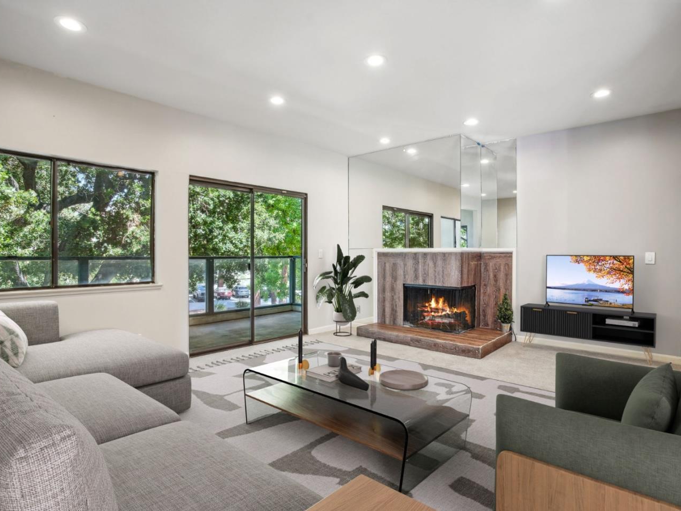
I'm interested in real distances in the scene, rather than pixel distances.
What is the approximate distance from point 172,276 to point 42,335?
1378 mm

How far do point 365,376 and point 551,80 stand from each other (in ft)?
10.0

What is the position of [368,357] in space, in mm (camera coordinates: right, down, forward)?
(309, 1105, 4247)

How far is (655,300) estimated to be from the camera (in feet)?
14.1

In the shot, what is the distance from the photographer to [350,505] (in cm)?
94

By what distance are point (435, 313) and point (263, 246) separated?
99.1 inches

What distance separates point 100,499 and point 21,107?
12.5ft

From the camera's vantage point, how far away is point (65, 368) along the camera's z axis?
2467mm

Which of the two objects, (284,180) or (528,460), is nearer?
(528,460)

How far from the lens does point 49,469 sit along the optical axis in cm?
68

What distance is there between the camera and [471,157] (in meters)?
5.26

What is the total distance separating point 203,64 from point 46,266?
7.43ft

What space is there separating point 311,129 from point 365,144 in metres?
0.96

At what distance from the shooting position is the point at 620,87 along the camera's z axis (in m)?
3.61

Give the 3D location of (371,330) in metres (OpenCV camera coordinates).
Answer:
(0.44, 1.05, 5.50)

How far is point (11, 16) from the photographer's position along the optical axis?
8.78ft

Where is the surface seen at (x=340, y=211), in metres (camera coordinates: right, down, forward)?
(0.01, -0.69, 6.15)

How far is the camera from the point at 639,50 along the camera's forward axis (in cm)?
294

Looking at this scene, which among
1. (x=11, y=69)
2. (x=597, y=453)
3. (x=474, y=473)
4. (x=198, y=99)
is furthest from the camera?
(x=198, y=99)

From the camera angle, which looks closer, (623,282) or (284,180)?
(623,282)

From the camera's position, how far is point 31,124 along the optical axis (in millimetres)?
3423

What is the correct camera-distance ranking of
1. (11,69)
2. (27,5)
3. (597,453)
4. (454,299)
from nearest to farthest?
(597,453) → (27,5) → (11,69) → (454,299)

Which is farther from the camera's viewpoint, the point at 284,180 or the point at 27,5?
the point at 284,180
